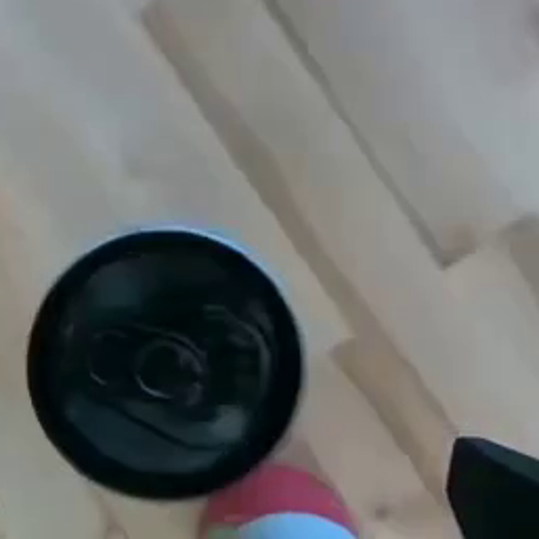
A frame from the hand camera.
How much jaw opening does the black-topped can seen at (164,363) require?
A gripper closing on the black-topped can seen at (164,363) needs an opening of about 54 millimetres.

